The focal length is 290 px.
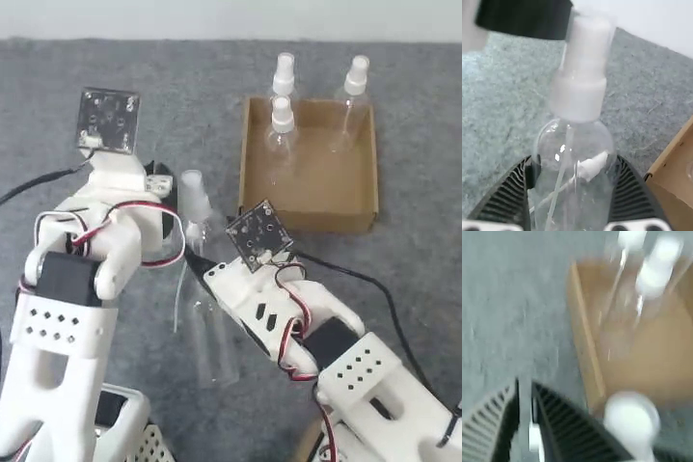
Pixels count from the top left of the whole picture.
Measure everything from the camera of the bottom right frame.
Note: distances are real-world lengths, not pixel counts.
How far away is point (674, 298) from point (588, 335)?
17.6cm

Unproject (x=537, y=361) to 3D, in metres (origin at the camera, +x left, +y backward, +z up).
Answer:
(0.047, -0.333, -0.018)

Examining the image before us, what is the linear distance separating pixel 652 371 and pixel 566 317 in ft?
0.409

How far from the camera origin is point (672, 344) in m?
0.383

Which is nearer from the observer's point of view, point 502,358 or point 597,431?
point 597,431

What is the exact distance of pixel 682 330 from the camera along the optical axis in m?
0.389

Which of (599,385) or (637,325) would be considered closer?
(599,385)

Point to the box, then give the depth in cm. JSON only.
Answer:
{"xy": [586, 340], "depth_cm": 29.6}

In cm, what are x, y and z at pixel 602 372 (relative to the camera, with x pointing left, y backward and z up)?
(-3.1, -35.2, -3.2)

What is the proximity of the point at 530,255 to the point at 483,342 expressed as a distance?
151 mm

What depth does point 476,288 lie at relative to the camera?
0.366m

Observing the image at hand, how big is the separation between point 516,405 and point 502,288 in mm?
282

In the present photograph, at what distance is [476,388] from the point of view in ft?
1.013

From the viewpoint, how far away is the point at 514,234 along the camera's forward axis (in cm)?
42.3

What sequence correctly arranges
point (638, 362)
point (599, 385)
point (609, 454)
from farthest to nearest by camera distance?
point (638, 362) → point (599, 385) → point (609, 454)

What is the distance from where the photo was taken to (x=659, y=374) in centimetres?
36.0

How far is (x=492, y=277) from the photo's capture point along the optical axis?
1.241 ft

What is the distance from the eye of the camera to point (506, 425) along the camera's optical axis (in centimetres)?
10.2
